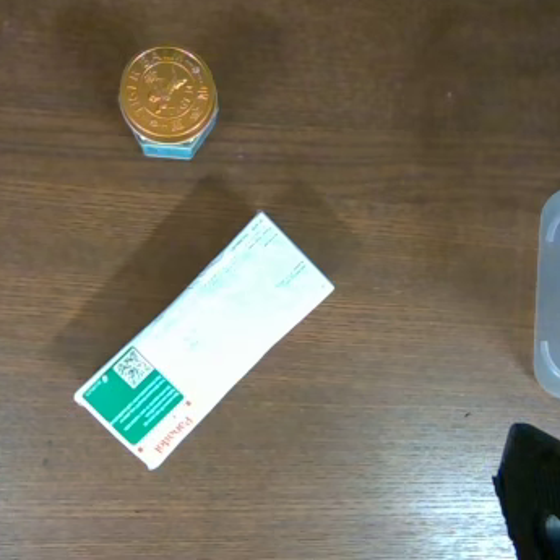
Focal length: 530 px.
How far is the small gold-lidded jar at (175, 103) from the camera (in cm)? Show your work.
Actual size ≈ 4.1 cm
Endpoints: (119, 98), (217, 107)
Size in the image = √((217 - 119)² + (107 - 98)²) = 98 px
Depth = focal length × actual size / size in the image = 530 × 4.1 / 98 = 22.2 cm
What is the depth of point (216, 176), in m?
0.271
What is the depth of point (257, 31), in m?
0.272
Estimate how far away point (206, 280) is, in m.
0.241
